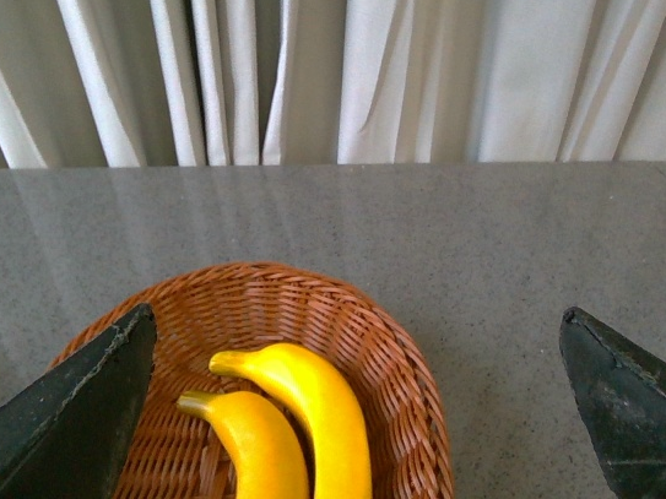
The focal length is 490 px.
> Side offset from my fingertips to the brown wicker basket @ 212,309? Use inches. Roughly is fine. Count right as positive.
-3
> left or right for the banana @ 256,434
left
> In gripper-forward terms, how far away is the banana @ 256,434 from the tips? Use inches. Roughly is fine.
4
> Does the robot need to move its hand up or down, as its camera sees things, to point at the banana @ 256,434?
down
